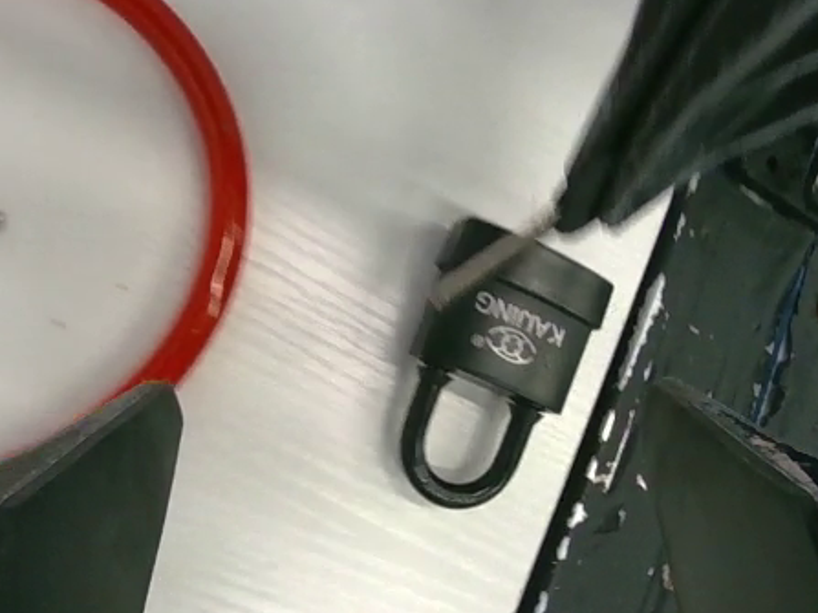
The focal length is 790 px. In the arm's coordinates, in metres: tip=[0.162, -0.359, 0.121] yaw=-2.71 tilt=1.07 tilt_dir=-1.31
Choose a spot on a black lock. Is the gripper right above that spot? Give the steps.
Black lock: at (504, 341)
Going straight down, the gripper lands at: (311, 410)
Offset right in the picture ≈ 0.057 m
Offset up in the picture ≈ 0.020 m
Picture right, in the arm's axes = (cos(yaw), sin(yaw)) = (cos(-2.71), sin(-2.71)) = (-0.908, -0.418)
Picture up, in the arm's axes = (-sin(yaw), cos(yaw)) = (0.418, -0.908)
Move = offset right · picture right + offset up · picture up = 0.057 · (-0.908, -0.418) + 0.020 · (0.418, -0.908) = (-0.043, -0.042) m
Goal = tip + move = (0.162, -0.359) + (-0.043, -0.042) = (0.119, -0.401) m
Distance to move = √((-0.043)² + (-0.042)²) = 0.060 m
Lined up (within 0.02 m)? 0.060 ≥ 0.02, so no
